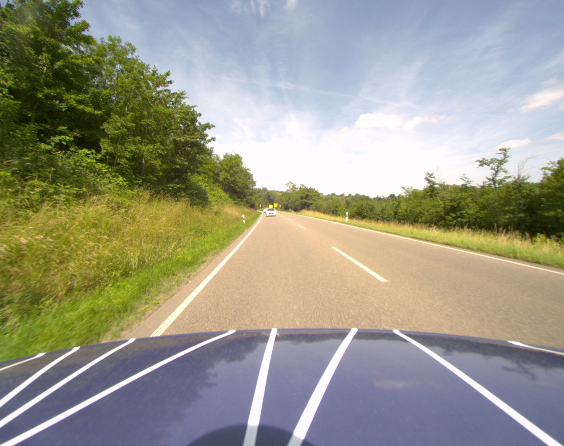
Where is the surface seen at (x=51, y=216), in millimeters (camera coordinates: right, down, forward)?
(-6079, -175, 6056)

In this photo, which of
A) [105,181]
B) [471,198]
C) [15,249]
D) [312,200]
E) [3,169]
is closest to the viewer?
[15,249]

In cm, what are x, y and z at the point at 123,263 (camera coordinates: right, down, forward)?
(-390, 99, 574)

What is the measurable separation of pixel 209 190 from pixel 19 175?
2156cm

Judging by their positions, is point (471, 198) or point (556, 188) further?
point (471, 198)

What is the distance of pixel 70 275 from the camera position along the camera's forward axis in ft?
14.8

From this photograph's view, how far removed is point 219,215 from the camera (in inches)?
865

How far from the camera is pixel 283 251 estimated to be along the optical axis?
924 cm

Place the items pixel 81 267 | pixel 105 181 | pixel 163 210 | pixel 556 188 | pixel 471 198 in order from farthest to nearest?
pixel 471 198 > pixel 556 188 > pixel 163 210 > pixel 105 181 > pixel 81 267

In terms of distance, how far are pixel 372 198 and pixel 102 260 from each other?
129ft

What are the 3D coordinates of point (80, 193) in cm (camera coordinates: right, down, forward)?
(-613, -90, 697)

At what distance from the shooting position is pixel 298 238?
42.7 ft

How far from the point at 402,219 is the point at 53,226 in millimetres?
34426

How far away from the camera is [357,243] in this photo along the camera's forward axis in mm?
10879

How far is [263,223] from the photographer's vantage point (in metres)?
24.8

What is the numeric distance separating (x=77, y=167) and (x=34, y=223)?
14.7ft

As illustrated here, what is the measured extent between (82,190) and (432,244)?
43.2ft

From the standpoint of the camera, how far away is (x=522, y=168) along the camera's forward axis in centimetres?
1854

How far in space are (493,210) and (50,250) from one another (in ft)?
94.9

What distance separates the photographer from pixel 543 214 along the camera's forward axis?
17.4 metres

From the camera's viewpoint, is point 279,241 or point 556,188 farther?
point 556,188

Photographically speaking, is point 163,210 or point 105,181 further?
point 163,210

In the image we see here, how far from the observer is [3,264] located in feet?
12.7
